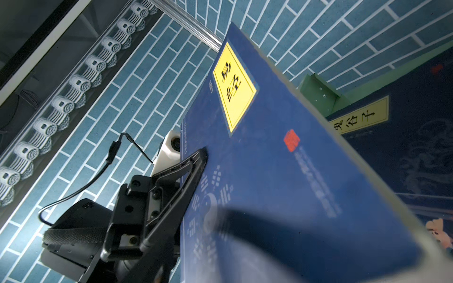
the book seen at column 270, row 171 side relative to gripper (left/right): right
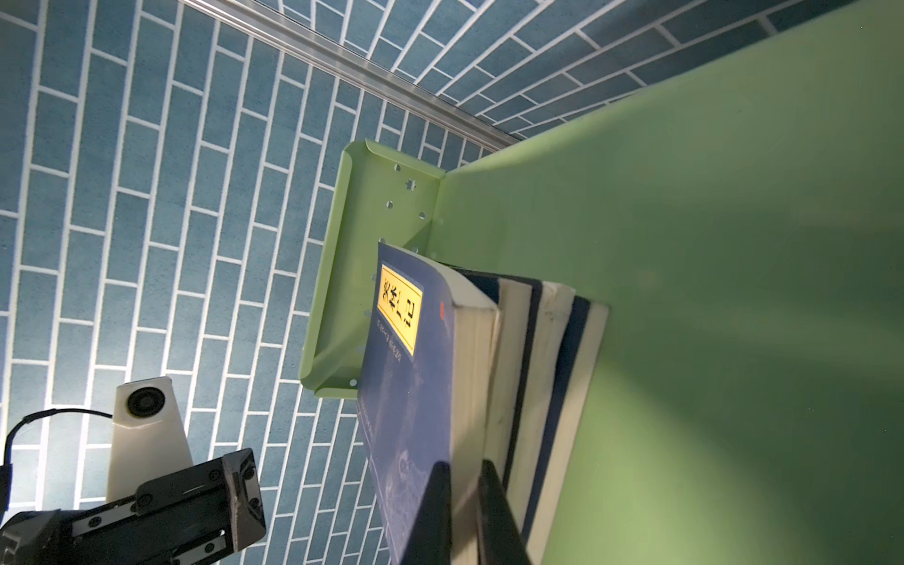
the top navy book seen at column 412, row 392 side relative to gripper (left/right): left
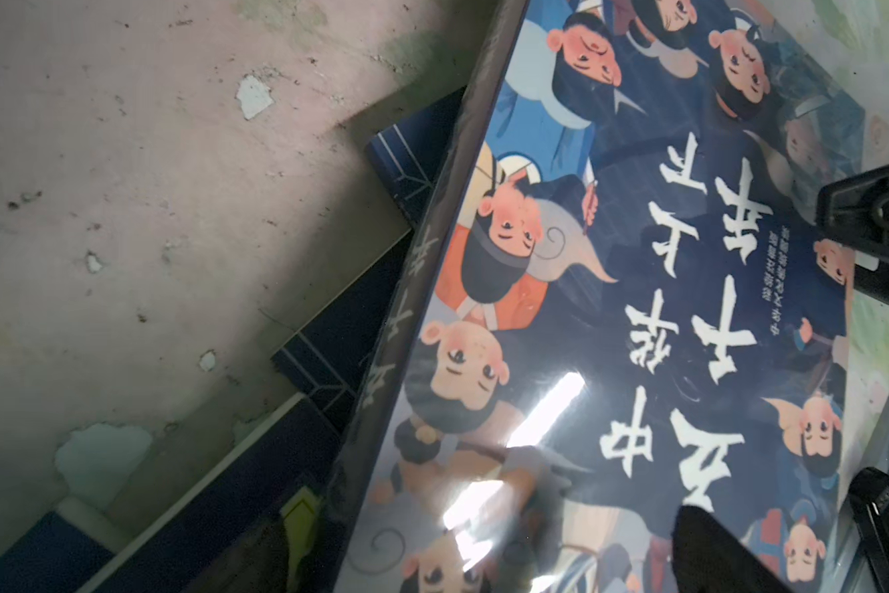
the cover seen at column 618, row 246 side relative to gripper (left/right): right
